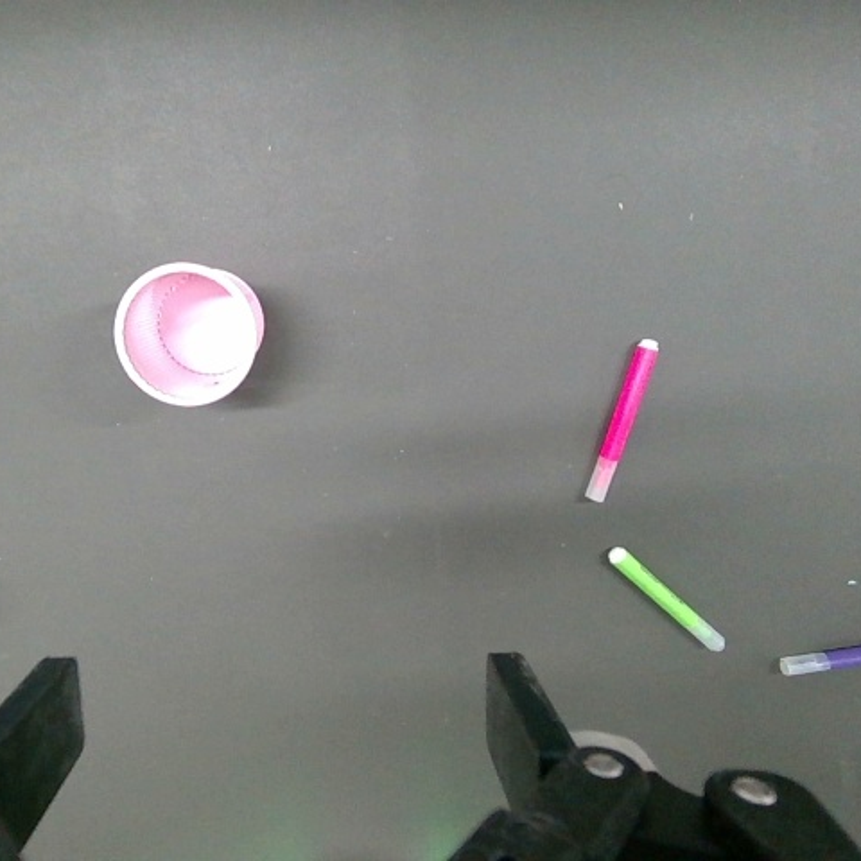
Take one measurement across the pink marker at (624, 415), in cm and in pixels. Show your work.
Physical size ≈ 13.3 cm
Endpoints: (594, 501), (651, 340)
Apparent size = sqrt((651 - 594)^2 + (501 - 340)^2) = 171 px
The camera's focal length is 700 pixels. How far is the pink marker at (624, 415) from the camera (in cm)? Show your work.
Depth = focal length * physical size / apparent size = 700 * 13.3 / 171 = 54.4 cm
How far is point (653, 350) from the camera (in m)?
0.532
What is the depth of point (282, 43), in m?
0.488
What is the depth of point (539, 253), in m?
0.523
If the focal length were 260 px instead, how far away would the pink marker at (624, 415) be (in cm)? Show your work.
Depth = focal length * physical size / apparent size = 260 * 13.3 / 171 = 20.2 cm
